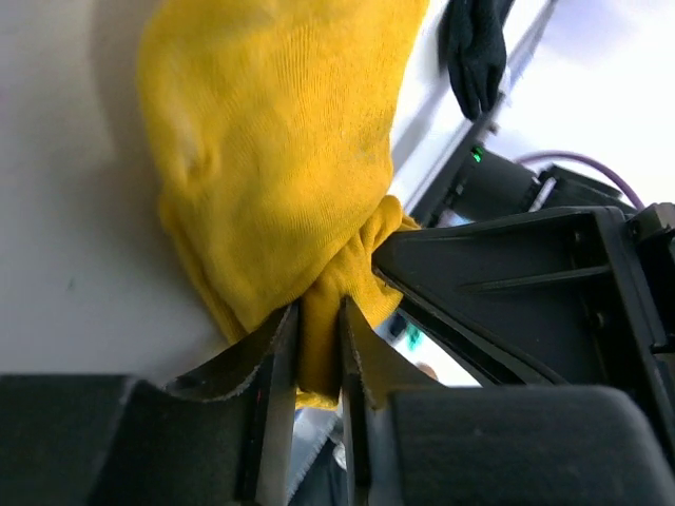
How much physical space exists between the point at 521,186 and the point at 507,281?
233 mm

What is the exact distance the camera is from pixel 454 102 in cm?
24.8

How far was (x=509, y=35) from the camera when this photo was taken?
31.3 centimetres

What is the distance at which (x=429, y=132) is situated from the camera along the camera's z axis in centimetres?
22.8

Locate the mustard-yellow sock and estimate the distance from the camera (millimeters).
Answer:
(285, 137), 88 millimeters

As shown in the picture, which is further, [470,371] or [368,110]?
[470,371]

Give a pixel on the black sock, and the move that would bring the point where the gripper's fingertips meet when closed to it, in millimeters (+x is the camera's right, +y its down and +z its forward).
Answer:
(475, 53), offset (59, -95, 6)

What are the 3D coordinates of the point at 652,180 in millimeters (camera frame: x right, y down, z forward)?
(439, -104, 567)

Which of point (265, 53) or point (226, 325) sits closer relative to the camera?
point (265, 53)

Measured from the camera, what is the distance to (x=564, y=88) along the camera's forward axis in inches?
21.62

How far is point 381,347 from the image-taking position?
96mm

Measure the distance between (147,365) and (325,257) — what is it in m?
0.059

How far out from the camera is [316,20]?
78 mm

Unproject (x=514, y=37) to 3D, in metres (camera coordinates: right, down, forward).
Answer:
(0.150, -0.184, 0.345)

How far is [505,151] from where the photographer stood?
0.672 m

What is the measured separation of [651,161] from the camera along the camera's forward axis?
0.551 metres

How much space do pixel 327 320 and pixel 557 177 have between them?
11.35 inches

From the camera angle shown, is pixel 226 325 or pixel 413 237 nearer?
pixel 226 325

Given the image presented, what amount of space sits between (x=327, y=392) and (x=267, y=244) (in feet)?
0.165
